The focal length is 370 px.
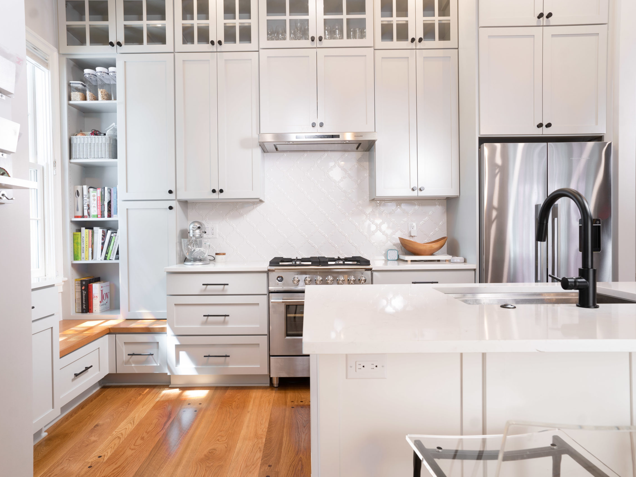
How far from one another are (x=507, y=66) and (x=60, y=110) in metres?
3.56

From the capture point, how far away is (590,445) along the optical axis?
31.7 inches

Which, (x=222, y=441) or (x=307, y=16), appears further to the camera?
(x=307, y=16)

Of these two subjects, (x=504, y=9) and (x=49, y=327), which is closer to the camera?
(x=49, y=327)

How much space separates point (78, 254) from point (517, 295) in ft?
10.6

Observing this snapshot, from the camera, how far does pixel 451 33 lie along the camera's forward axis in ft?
10.0

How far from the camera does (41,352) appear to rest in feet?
6.85

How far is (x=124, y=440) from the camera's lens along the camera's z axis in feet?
6.86

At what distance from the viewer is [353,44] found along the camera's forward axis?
118 inches

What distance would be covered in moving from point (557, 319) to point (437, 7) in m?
2.97

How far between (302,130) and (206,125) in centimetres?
79

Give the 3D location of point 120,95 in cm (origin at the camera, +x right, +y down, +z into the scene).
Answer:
(-162, -117, 299)

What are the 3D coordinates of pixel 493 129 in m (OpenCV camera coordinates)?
(1.31, -0.82, 2.81)

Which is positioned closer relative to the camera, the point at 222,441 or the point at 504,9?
the point at 222,441

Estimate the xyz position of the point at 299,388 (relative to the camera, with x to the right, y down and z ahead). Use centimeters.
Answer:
(-14, 116, 286)

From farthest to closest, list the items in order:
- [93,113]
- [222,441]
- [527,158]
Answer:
1. [93,113]
2. [527,158]
3. [222,441]

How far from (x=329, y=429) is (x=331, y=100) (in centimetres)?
263

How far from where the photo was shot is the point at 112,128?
3.14m

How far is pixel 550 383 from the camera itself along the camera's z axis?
0.98 metres

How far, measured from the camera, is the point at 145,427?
224 centimetres

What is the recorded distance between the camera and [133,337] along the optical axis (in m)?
2.84

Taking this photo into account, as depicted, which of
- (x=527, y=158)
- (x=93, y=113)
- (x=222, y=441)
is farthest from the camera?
(x=93, y=113)

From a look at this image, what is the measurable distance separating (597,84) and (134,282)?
391cm
